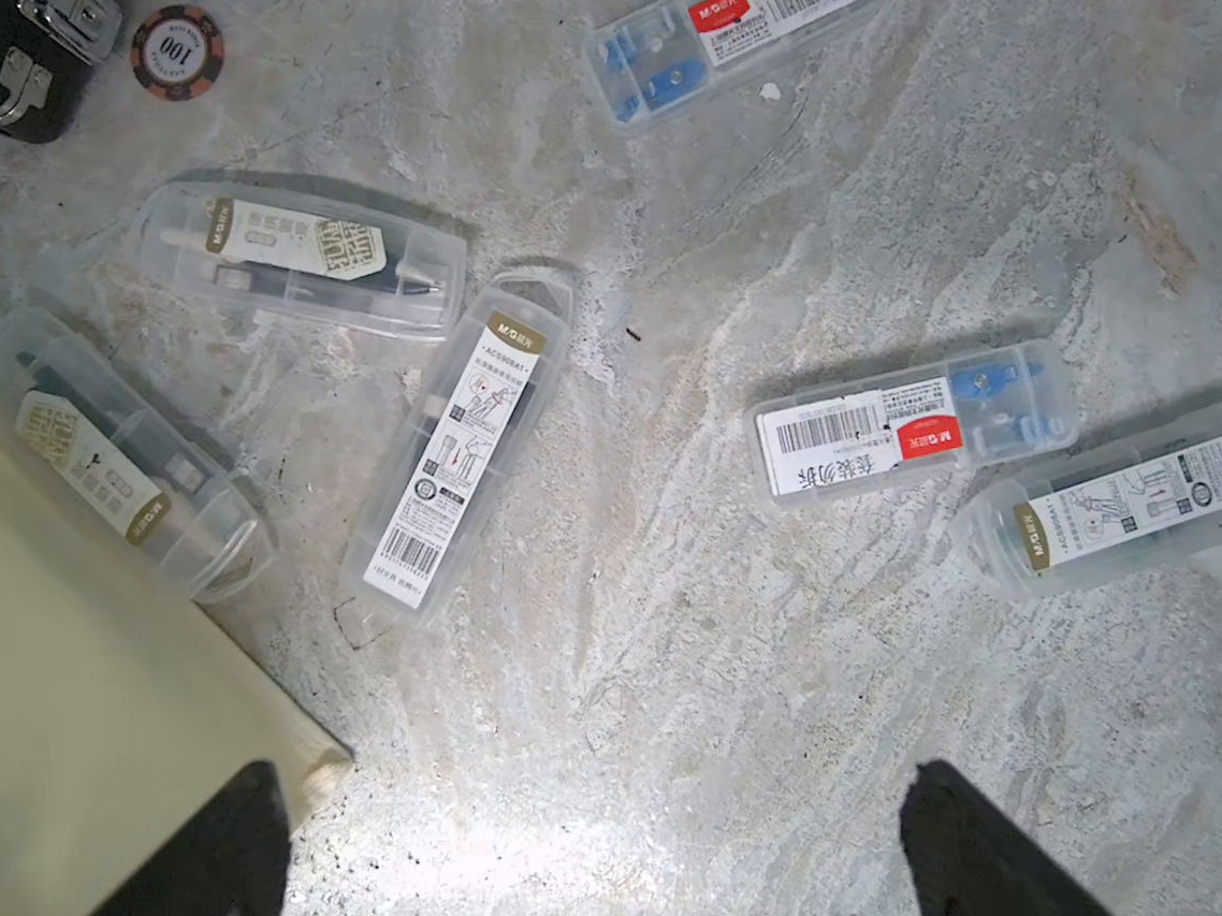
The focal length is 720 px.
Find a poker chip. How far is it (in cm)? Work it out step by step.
Position in the image: (173, 54)
Opposite edges: (142, 83), (214, 23)
Size in the image = sqrt((214 - 142)^2 + (83 - 23)^2) = 94 px
True size ≈ 4.0 cm
Depth = focal length * true size / size in the image = 720 * 4.0 / 94 = 30.6 cm
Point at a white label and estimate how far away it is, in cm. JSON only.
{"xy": [1111, 510], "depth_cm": 28.8}
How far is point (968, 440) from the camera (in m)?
0.29
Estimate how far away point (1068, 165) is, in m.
0.32
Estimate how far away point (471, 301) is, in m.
0.31
